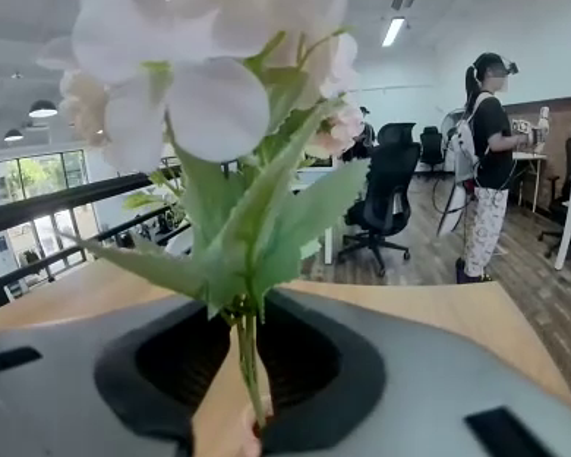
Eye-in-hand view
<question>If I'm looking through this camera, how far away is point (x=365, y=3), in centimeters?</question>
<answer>260.1 cm.</answer>
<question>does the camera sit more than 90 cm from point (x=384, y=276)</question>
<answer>Yes.</answer>
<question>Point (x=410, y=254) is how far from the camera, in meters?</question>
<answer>Maybe 1.986 m.</answer>
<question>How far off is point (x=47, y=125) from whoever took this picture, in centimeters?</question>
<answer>Roughly 341.7 cm.</answer>
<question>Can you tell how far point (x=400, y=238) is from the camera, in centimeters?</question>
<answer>It's 230.5 cm away.</answer>
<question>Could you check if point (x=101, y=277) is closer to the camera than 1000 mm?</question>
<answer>Yes.</answer>
